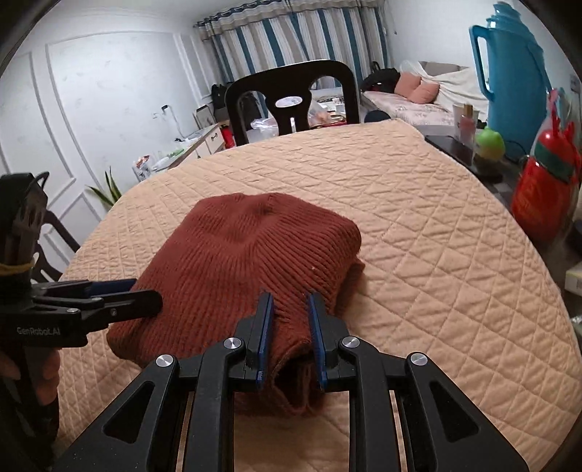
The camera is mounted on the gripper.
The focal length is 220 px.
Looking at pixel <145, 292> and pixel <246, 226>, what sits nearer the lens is pixel <145, 292>.
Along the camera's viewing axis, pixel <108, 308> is 3.7 in out.
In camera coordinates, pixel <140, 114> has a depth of 64.5 in.
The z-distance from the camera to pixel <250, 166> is 15.8 in.
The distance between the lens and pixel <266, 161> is 15.8 in.
